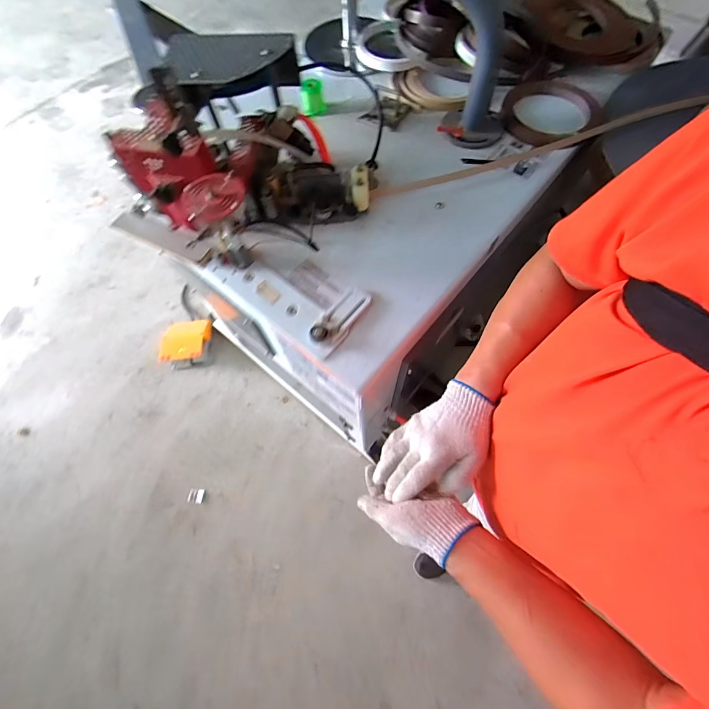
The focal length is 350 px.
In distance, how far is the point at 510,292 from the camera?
18.13 inches

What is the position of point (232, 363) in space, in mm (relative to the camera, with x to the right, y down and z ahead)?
(-552, 40, 1594)

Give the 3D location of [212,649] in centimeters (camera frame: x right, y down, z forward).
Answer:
(-48.0, 99.5, 118.8)

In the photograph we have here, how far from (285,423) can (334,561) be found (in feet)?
1.803

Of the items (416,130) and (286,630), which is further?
(286,630)

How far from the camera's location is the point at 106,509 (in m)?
1.336

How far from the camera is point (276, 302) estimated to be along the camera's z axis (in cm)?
71.9

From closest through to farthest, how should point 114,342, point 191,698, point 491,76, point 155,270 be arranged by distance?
point 491,76 < point 191,698 < point 114,342 < point 155,270

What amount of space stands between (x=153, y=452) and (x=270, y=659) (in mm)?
852

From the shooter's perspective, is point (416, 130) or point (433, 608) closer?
point (416, 130)

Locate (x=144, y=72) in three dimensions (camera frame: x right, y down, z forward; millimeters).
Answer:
(-761, -1023, 1280)

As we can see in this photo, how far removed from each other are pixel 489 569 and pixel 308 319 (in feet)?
1.662

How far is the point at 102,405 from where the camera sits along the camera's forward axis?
1.533 metres

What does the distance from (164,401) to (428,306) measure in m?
1.290

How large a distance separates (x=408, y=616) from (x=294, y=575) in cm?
42.8

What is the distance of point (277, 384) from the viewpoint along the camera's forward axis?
5.101 ft

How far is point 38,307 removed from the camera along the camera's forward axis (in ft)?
5.743

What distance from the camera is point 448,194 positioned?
2.697ft

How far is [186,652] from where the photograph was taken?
3.884 feet

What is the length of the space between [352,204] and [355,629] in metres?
1.371

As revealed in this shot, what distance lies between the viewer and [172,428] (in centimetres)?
146.6

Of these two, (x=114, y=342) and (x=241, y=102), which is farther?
(x=114, y=342)

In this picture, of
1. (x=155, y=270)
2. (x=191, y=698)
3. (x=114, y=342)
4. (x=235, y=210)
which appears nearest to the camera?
(x=235, y=210)
